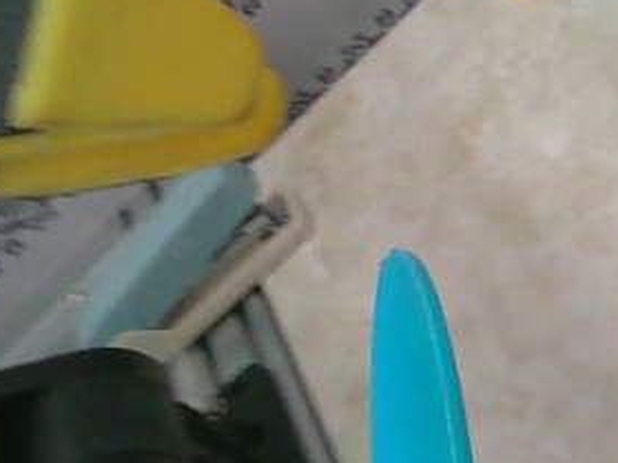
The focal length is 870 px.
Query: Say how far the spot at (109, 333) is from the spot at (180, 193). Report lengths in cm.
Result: Just about 9.0 cm.
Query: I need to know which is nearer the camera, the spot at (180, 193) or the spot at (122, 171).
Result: The spot at (122, 171) is the nearer one.
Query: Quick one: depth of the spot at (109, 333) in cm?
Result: The depth is 51.2 cm.
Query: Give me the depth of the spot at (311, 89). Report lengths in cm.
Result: 64.9 cm from the camera.
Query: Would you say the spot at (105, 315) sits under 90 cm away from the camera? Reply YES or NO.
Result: YES.
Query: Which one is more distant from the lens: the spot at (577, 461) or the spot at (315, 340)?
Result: My answer is the spot at (315, 340).
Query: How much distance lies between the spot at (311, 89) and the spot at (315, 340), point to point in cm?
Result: About 24.4 cm, straight-line.
